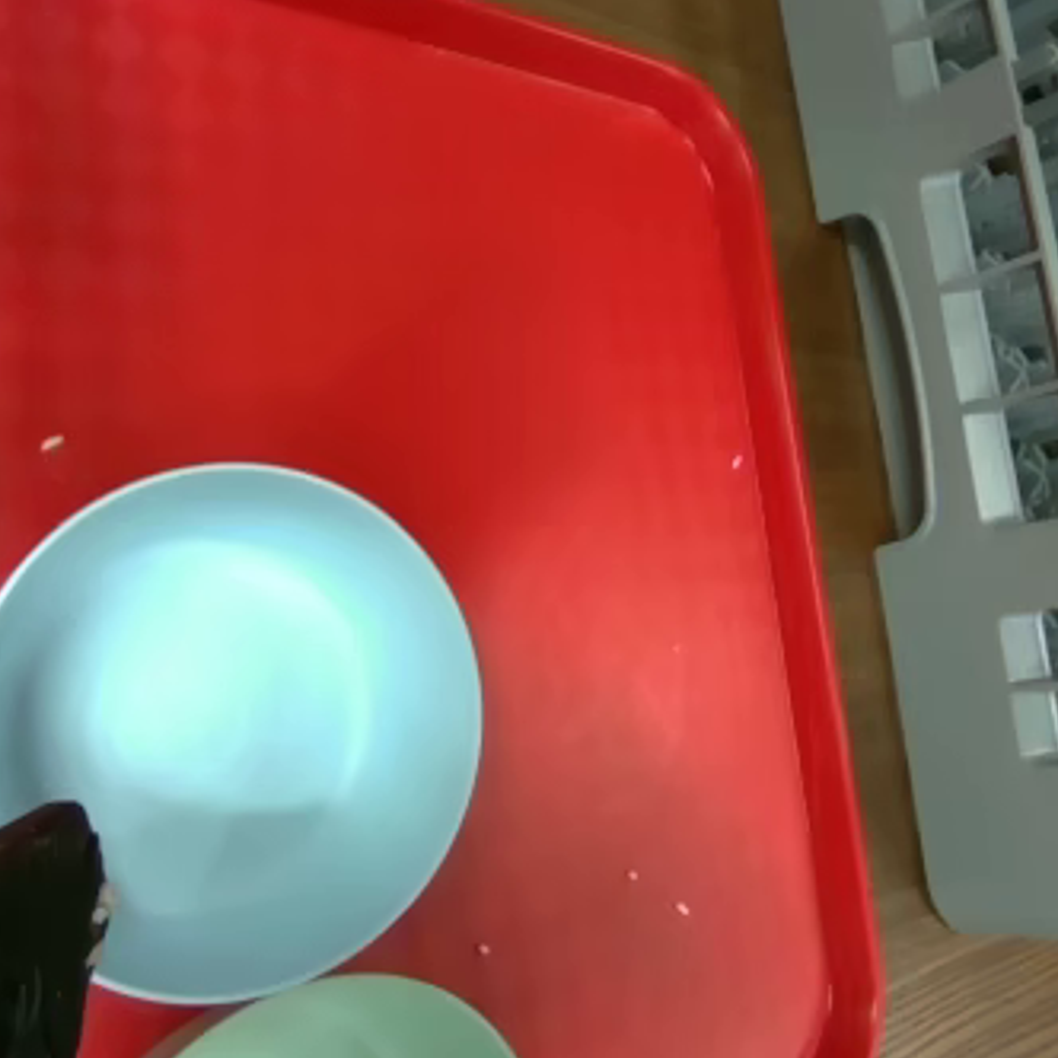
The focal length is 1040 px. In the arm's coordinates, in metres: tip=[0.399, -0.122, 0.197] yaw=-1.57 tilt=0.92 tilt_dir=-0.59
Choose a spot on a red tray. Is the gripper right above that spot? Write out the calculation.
Red tray: at (339, 234)
Spot straight below the gripper: (116, 799)
Offset right in the picture ≈ 0.044 m
Offset up in the picture ≈ 0.169 m
Picture right, in the arm's axes = (cos(yaw), sin(yaw)) = (cos(-1.57), sin(-1.57)) = (0.001, -1.000)
Picture up, in the arm's axes = (-sin(yaw), cos(yaw)) = (1.000, 0.001)
Move = offset right * picture right + offset up * picture up = 0.044 * (0.001, -1.000) + 0.169 * (1.000, 0.001) = (0.169, -0.044) m
Target = tip + move = (0.399, -0.122) + (0.169, -0.044) = (0.568, -0.166) m
Length of the move = sqrt(0.169^2 + (-0.044)^2) = 0.175 m
Lined up (within 0.02 m)? 0.175 >= 0.02, so no
